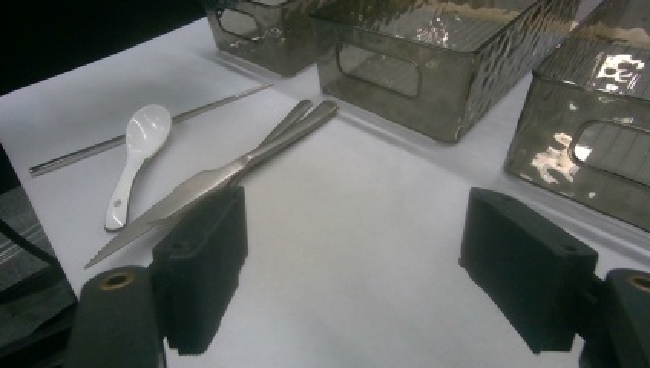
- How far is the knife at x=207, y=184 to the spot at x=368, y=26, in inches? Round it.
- roughly 9 inches
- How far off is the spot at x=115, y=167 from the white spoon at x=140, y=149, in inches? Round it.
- roughly 1 inch
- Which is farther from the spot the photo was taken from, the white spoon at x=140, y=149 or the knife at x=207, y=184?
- the white spoon
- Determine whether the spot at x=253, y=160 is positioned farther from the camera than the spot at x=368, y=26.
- no
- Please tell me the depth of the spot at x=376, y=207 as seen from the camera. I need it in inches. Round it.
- roughly 9 inches
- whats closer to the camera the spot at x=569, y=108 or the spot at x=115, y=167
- the spot at x=569, y=108
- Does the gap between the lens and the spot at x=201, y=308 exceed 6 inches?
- no
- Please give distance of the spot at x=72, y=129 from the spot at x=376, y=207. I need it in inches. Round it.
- roughly 13 inches
